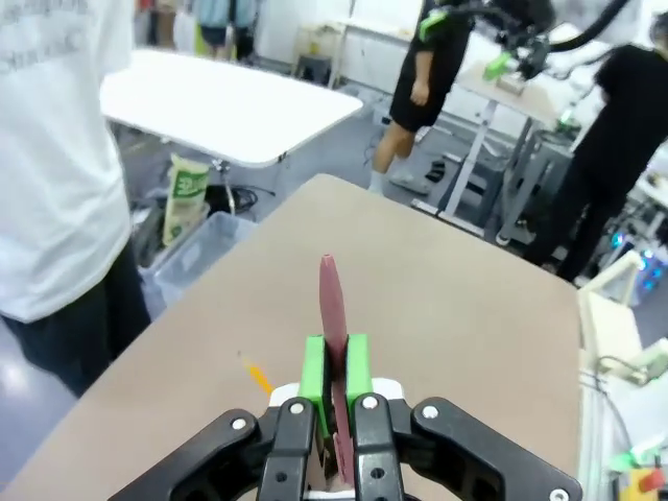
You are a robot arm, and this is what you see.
Compute the norm of the vector from pixel 354,134 to pixel 9,230. Report lengths in feet. Digits only.
10.1
Quick one: pixel 219,46 or pixel 454,157, which is farther out from the camera?
pixel 454,157
depth from camera for pixel 273,451
Report lengths in feet. Digits only.
0.3
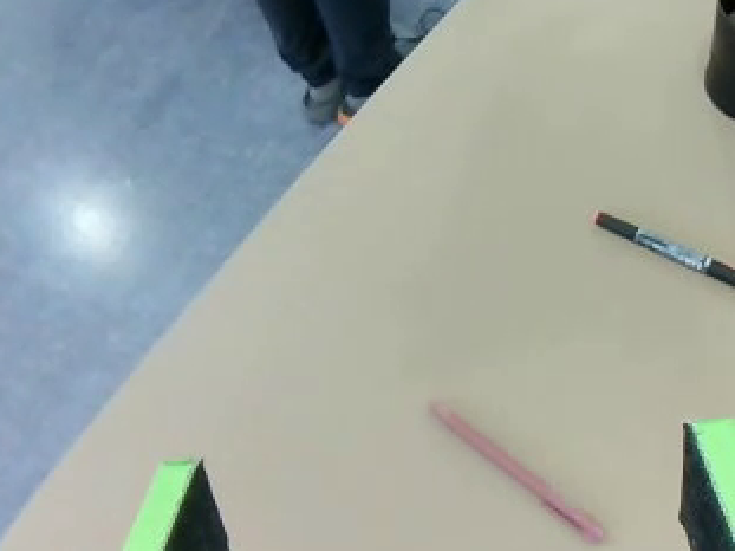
Compute the norm of the vector from pixel 601,258 to pixel 12,481. Report lengths in feet. Digits only.
4.9
Quick one: pixel 12,481 or pixel 594,147, which is farther out from the camera?
pixel 12,481
depth from camera for pixel 90,214
Report lengths in feet. Digits only.
6.2
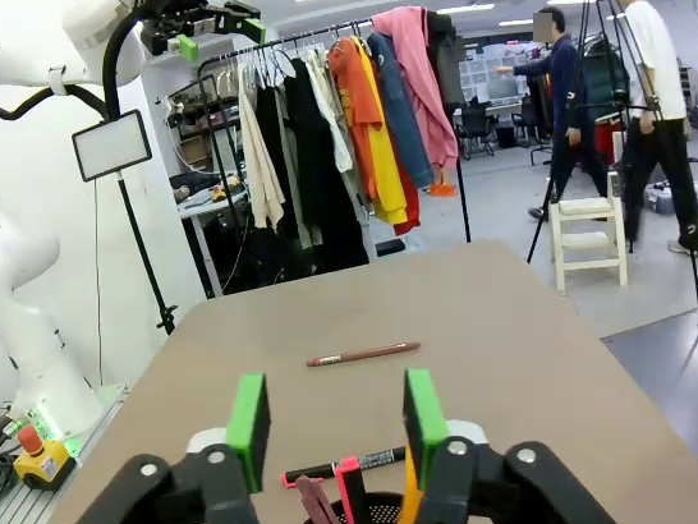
Compute the norm of the vector from pixel 274,267 to pixel 559,289. Report lengths in feet. Digits only.
6.0
Quick one: pixel 421,251 or pixel 559,289, which is farther out from the camera?
pixel 421,251
depth from camera for pixel 274,267
Report lengths in feet. Digits only.
10.3
